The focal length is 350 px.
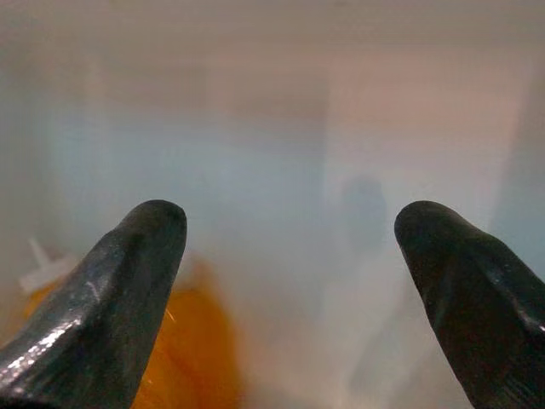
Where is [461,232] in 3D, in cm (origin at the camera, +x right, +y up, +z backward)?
(4.4, -0.6, -7.6)

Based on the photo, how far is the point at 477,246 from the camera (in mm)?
70

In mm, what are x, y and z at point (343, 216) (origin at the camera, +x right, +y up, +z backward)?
(32, -5, -146)

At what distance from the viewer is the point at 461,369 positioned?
72mm

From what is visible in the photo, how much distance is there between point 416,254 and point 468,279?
0.02 metres

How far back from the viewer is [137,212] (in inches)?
3.29

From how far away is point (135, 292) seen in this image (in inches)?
2.55

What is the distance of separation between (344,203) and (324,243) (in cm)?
2.1

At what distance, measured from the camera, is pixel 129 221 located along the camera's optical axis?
7.9 cm

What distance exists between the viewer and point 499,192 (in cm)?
11.9

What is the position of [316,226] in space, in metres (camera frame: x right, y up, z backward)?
(0.022, -0.010, -0.154)

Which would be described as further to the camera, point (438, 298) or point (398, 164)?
point (398, 164)

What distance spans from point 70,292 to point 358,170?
4.38 inches

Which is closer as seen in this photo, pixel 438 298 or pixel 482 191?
pixel 438 298

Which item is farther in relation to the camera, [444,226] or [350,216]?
[350,216]

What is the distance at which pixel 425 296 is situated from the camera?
0.09 m

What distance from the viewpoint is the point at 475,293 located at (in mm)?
68

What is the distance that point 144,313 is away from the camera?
2.75 inches

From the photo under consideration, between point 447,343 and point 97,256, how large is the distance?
0.254ft

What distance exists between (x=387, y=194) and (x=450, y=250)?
0.06 meters

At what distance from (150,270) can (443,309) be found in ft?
0.22
